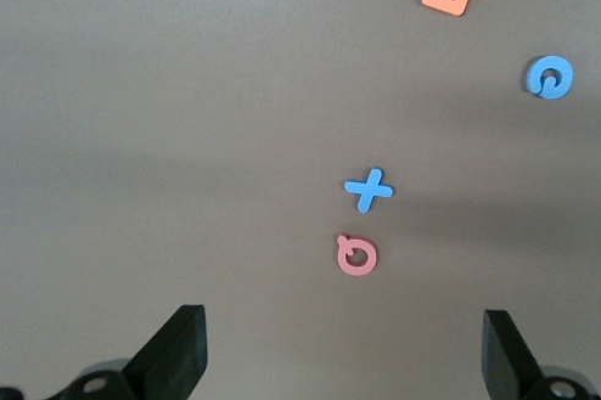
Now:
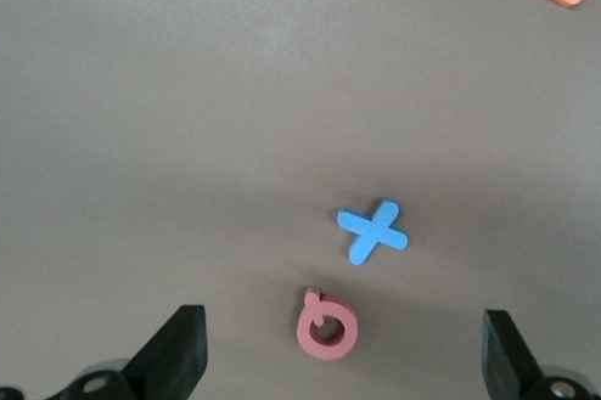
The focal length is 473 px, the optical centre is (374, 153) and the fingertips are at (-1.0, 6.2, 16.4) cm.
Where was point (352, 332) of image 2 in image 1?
[373, 255]
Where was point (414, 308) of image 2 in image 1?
[409, 232]
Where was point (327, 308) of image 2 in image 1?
[353, 243]
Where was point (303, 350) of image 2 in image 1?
[345, 272]
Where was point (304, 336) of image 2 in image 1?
[343, 263]
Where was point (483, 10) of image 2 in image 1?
[403, 30]
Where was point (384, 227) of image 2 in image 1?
[375, 185]
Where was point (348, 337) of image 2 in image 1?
[371, 259]
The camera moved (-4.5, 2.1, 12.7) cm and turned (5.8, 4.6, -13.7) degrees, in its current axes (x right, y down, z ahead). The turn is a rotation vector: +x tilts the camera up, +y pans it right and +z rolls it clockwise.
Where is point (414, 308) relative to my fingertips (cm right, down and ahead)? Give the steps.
Match in image 1: (409, 232)
Lens distortion: small
Without the rotation = (409, 232) rotated by (-5.8, -4.6, 13.7) degrees = (346, 283)
Disparity in x = 346 - 414 = -68 px
Pixels from centre = 346 - 374 = -28 px
Depth = (focal length * move right - pixels from centre * move ahead) / disparity = (473 * (-4.5) - (-28) * 12.7) / (-68) = (-2128.5 - (-355.6)) / (-68) = -1772.9 / (-68) = 26.1 cm
Right of the camera = (x - centre x) * depth / focal length = (414 - 374) * 26.1 / 473 = 2.2 cm
Down from the camera = (y - centre y) * depth / focal length = (308 - 153) * 26.1 / 473 = 8.6 cm
From the fingertips = (right, down, depth) - fingertips = (2.2, 8.6, 26.1) - (-1.0, 6.2, 16.4) = (3.2, 2.4, 9.7) cm
Would closing now pinch that exact spot? no
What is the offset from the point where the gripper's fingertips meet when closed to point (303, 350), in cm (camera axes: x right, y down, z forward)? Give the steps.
Match in image 1: (345, 272)
Lens distortion: small
Without the rotation = (345, 272) rotated by (-5.8, -4.6, 13.7) degrees = (271, 310)
Disparity in y = 310 - 350 = -40 px
Pixels from centre = 310 - 153 = 157 px
Depth = (focal length * move down - pixels from centre * move ahead) / disparity = (473 * 2.1 - 157 * 12.7) / (-40) = (993.3 - 1993.9) / (-40) = -1000.6 / (-40) = 25.0 cm
Right of the camera = (x - centre x) * depth / focal length = (303 - 374) * 25.0 / 473 = -3.8 cm
Down from the camera = (y - centre y) * depth / focal length = (350 - 153) * 25.0 / 473 = 10.4 cm
From the fingertips = (right, down, depth) - fingertips = (-3.8, 10.4, 25.0) - (-1.0, 6.2, 16.4) = (-2.8, 4.2, 8.6) cm
Would closing now pinch that exact spot? no
